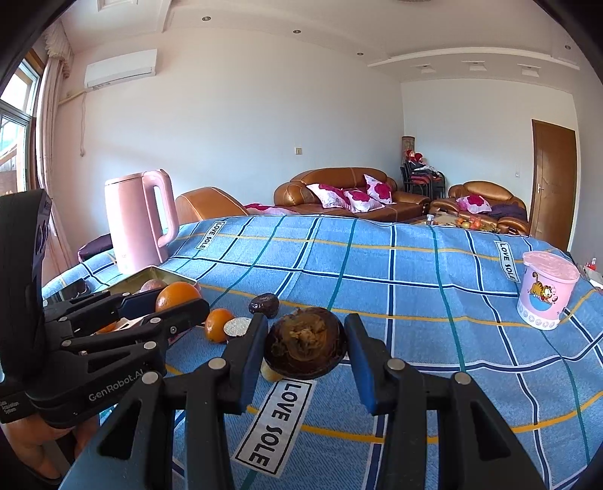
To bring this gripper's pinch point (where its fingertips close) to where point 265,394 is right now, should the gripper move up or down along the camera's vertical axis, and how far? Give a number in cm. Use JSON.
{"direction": "down", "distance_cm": 7.9}

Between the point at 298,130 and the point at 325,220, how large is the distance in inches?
104.27

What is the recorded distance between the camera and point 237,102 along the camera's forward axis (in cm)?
206.9

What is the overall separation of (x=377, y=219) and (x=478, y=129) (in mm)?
2771

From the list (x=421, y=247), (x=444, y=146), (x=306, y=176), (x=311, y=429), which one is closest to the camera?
(x=311, y=429)

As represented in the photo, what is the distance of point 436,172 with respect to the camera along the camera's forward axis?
11.088 feet

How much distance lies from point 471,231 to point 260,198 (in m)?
2.477

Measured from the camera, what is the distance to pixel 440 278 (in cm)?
31.6

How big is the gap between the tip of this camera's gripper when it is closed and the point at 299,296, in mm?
186

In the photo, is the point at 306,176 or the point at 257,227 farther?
the point at 306,176

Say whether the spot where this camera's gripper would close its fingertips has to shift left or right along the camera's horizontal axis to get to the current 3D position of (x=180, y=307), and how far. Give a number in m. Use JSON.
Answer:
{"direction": "left", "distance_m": 0.083}

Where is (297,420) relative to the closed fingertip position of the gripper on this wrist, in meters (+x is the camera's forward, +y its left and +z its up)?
(0.020, 0.006, -0.089)

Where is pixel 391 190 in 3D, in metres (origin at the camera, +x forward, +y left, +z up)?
(3.195, -1.309, 1.042)

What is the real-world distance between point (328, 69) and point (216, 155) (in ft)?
6.969

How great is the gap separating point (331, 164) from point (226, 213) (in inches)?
89.60

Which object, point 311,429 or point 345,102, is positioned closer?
point 311,429

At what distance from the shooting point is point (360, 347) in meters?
0.086

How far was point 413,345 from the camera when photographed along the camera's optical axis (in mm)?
211

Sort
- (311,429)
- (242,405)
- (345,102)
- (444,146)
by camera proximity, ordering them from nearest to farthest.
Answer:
(242,405), (311,429), (345,102), (444,146)

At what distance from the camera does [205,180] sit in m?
2.178

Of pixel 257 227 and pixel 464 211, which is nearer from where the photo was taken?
pixel 257 227

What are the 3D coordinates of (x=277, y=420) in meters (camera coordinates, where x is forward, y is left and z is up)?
(0.149, 0.021, -0.126)

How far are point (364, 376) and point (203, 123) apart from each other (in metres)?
2.618

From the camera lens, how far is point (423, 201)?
9.846 ft

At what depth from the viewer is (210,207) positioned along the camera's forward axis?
3.979ft

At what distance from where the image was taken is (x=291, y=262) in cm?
39.4

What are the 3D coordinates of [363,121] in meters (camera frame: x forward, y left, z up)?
(3.149, -0.957, 2.220)
